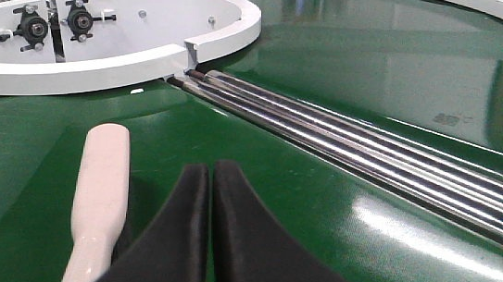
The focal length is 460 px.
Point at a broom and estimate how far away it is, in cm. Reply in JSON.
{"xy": [100, 198], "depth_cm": 31.5}
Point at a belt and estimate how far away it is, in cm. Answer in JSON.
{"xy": [328, 87], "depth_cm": 64.6}
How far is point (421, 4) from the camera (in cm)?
110.4
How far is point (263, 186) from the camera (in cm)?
42.2
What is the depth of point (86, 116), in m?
0.566
